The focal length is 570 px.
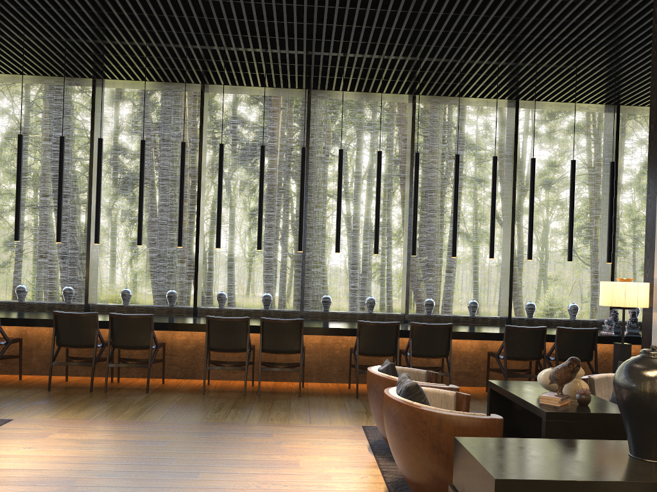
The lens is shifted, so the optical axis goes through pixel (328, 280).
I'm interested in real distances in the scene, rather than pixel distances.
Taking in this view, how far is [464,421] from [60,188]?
18.7 ft

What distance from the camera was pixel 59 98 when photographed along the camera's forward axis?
7938 mm

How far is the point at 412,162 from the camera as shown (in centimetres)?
812

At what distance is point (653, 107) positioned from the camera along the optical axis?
4953 millimetres

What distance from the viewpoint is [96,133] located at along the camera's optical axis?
7.99m

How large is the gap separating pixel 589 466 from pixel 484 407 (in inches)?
139

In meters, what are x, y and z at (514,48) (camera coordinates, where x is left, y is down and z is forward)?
(-2.10, -2.61, 6.39)

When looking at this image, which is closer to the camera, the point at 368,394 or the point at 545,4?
the point at 368,394

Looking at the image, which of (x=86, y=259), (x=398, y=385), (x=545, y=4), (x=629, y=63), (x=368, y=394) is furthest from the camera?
(x=86, y=259)

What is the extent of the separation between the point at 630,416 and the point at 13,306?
7.89 metres

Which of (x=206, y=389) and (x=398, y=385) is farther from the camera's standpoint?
(x=206, y=389)

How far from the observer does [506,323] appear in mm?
8245

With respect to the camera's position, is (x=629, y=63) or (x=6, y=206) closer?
(x=629, y=63)

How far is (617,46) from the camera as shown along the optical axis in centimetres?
635

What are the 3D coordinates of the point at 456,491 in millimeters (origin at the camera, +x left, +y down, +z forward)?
(-598, 990, 2655)

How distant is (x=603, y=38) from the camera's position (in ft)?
19.9

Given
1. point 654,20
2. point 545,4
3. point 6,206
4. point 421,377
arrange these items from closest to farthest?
point 421,377 → point 654,20 → point 545,4 → point 6,206

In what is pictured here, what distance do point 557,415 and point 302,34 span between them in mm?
5048

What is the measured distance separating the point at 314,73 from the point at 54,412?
5268 mm

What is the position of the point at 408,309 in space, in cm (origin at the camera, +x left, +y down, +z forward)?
(-114, 42, 812)

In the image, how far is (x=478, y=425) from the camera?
2.98m

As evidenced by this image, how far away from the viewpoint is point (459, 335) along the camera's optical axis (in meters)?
6.60

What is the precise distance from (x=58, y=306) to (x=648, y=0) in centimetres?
784
